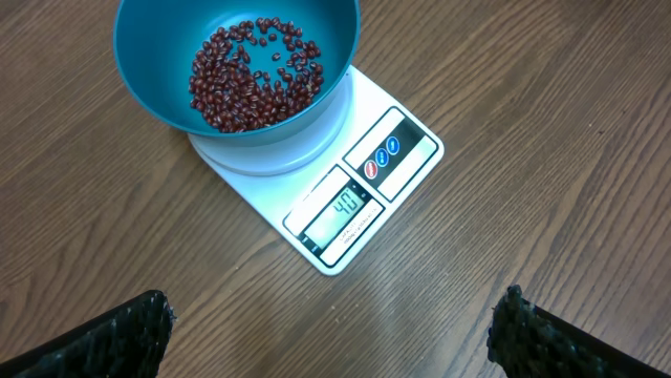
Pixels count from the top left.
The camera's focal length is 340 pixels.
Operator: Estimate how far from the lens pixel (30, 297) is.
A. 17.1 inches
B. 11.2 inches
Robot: B
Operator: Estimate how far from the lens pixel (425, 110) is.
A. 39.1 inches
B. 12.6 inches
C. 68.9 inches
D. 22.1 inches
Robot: B
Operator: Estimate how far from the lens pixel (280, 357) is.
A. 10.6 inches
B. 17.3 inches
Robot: A
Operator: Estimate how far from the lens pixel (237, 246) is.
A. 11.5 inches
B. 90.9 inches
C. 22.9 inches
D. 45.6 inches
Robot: A
